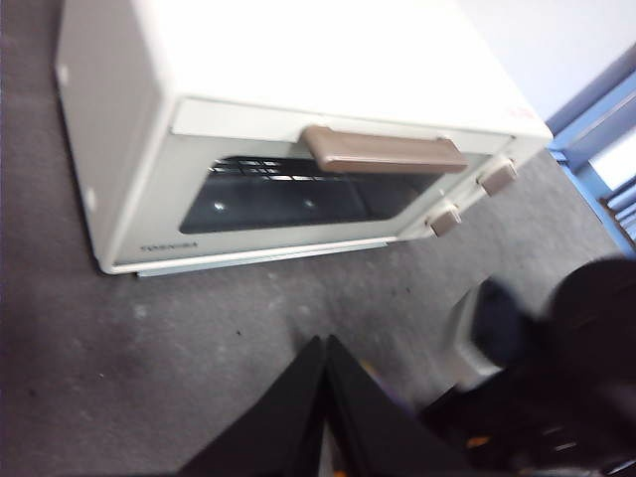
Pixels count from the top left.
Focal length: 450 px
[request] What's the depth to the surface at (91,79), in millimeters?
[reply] ~299 mm.
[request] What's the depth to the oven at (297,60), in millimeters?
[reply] ~262 mm.
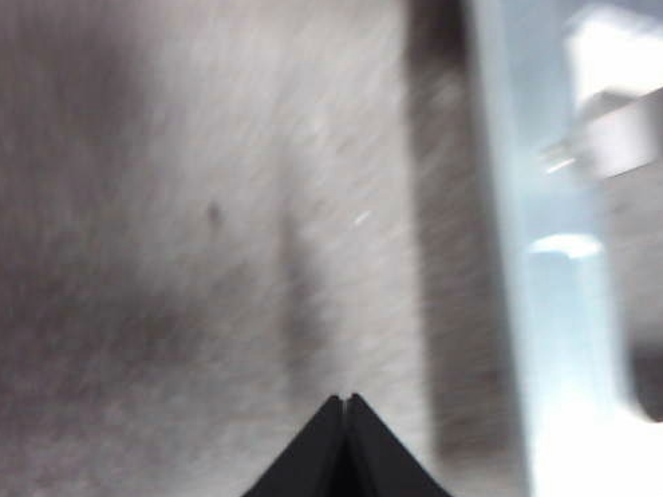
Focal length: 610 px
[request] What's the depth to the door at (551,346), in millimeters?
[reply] ~140 mm.
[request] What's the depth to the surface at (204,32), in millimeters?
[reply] ~165 mm.
